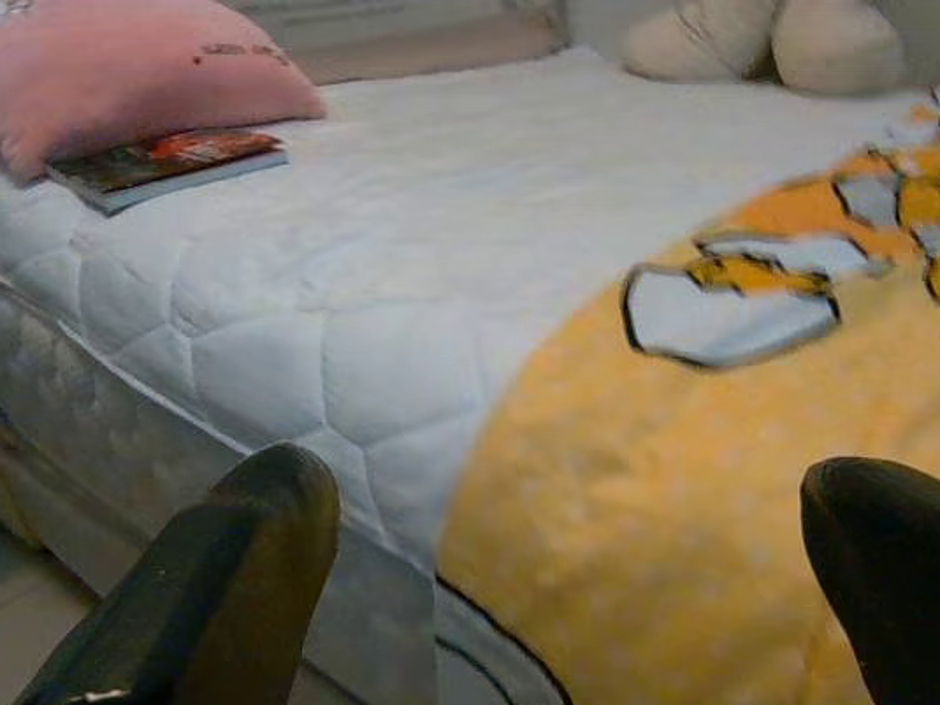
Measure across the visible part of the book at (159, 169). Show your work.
Actual size ≈ 20.7 cm
Opposite edges: (73, 190), (280, 141)
Size in the image = sqrt((280 - 73)^2 + (190 - 141)^2) = 213 px
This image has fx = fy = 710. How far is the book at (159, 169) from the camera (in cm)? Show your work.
Distance from the camera = focal length * actual size / size in the image = 710 * 20.7 / 213 = 69.0 cm
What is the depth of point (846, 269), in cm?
47.4
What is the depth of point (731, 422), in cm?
34.5
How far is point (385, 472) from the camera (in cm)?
40.9
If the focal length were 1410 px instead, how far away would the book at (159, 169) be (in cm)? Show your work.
Distance from the camera = focal length * actual size / size in the image = 1410 * 20.7 / 213 = 137.0 cm
